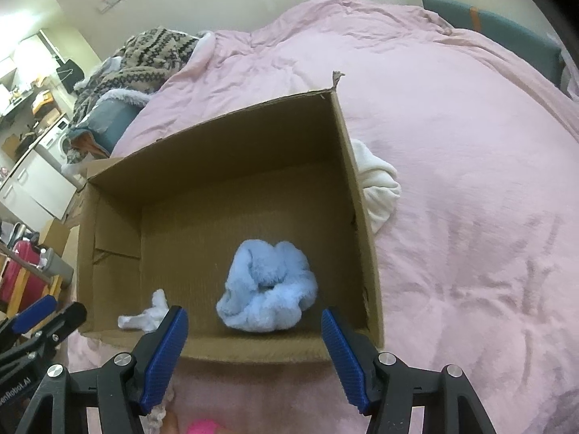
Prompt: Estimate the camera's range to the open cardboard box @ [218, 146]. Answer in inches. Digits only.
Response: 8.6

Prompt: Estimate the camera's range to the small white sock @ [146, 315]. Answer in inches. Digits only.
Response: 10.0

Prompt: Estimate the camera's range to the white cloth @ [377, 186]. Answer in inches. Digits only.
Response: 9.1

Prompt: Estimate the camera's range to the fluffy light-blue cloth @ [266, 287]. Answer in inches. Digits only.
Response: 8.0

Prompt: Ignore everything else; how wide is the fluffy light-blue cloth @ [266, 287]? Answer in inches. Digits only.
Response: 2.9

